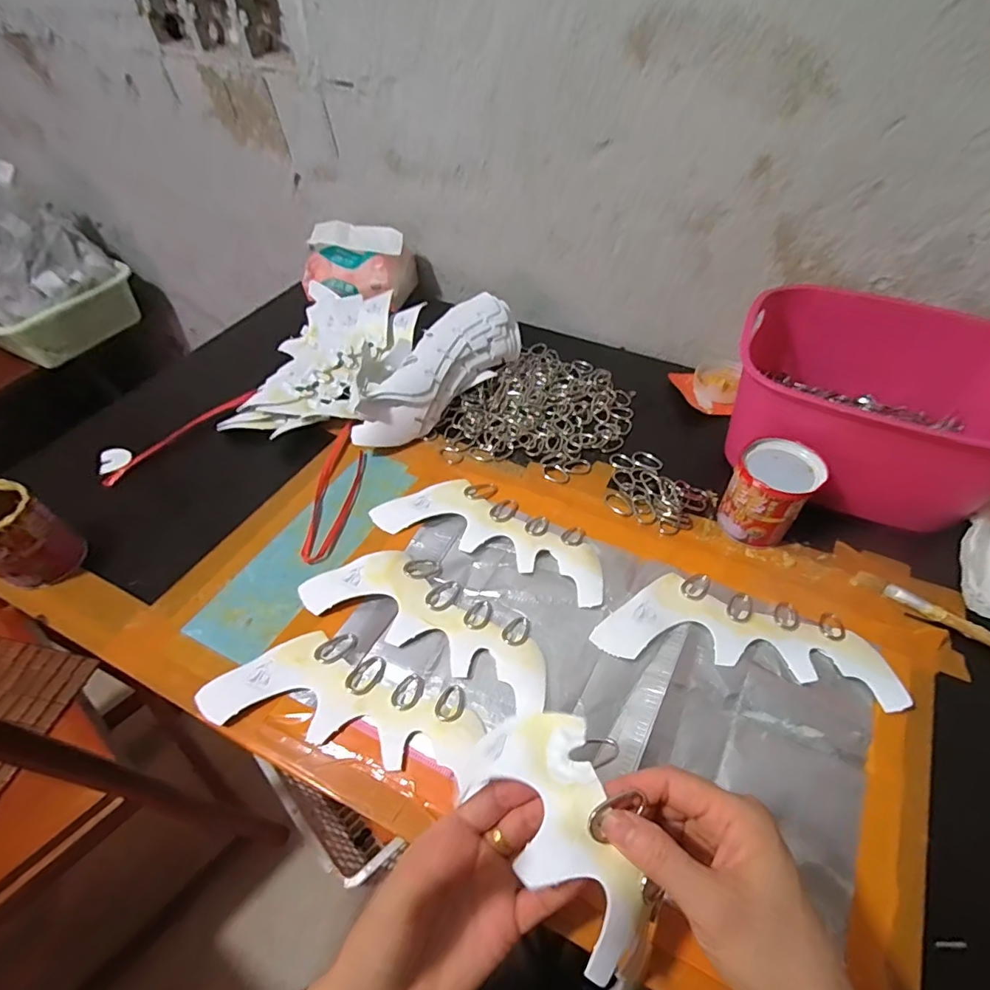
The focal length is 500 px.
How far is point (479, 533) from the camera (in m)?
0.47
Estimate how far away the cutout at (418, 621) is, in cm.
41.6
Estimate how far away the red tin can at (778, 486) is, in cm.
44.9
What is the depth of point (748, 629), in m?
0.41
